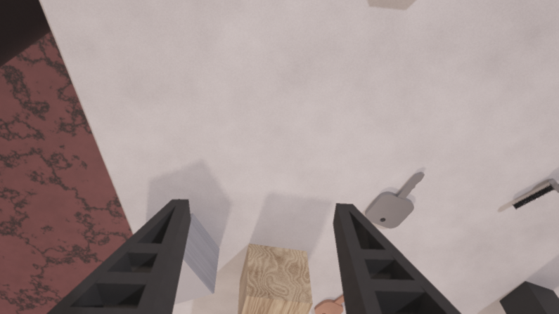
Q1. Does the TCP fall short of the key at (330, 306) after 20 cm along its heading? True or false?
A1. false

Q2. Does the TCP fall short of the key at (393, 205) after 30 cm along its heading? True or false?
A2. false

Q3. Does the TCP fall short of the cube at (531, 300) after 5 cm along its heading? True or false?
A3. true

